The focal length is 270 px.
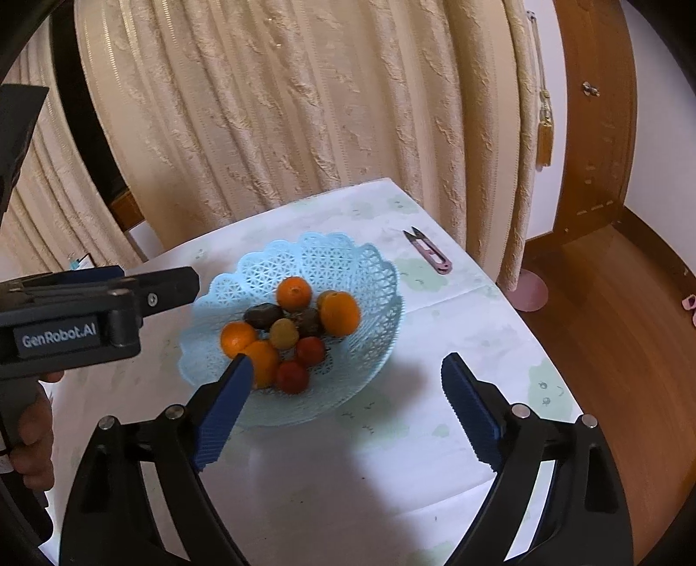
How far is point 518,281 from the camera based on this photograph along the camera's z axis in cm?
110.3

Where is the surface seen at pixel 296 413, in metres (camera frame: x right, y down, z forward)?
(-0.033, 0.088, 0.168)

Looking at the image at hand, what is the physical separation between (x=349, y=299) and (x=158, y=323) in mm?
314

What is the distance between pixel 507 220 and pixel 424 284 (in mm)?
705

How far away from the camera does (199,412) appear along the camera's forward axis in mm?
69

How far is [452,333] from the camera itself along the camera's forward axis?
0.229 metres

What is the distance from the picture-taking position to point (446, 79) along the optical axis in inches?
19.01

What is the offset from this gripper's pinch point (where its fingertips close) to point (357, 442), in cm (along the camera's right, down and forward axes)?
(0.9, 8.2, 4.9)

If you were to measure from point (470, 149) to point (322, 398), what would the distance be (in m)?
0.796

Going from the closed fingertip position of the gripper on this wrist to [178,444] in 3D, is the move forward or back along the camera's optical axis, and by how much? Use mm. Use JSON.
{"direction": "back", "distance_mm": 75}

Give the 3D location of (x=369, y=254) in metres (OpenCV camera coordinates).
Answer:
(0.024, -0.030, 0.258)

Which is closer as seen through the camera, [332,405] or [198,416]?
[198,416]

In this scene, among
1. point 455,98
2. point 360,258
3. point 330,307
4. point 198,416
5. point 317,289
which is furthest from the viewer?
point 455,98

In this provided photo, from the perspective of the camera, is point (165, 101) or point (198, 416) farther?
point (165, 101)

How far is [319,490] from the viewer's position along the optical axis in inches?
6.13

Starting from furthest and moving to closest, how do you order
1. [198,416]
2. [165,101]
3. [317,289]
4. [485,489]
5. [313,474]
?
[165,101]
[317,289]
[313,474]
[485,489]
[198,416]

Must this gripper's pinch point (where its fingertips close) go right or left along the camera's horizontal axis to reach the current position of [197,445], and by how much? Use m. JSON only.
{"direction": "left", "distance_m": 0.044}

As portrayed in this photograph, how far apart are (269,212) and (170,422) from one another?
1.474 feet

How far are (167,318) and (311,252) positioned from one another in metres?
0.253

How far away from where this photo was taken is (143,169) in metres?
0.510

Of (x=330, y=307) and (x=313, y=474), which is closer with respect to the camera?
(x=313, y=474)

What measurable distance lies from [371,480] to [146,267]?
0.559m

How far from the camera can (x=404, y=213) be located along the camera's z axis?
1.269 feet

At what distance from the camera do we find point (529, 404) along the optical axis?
16.1 centimetres

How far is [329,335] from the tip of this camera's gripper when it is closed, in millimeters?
127

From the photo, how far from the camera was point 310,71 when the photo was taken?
43.0 cm

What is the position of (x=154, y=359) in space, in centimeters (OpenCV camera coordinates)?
(-26.1, 10.1, 28.9)
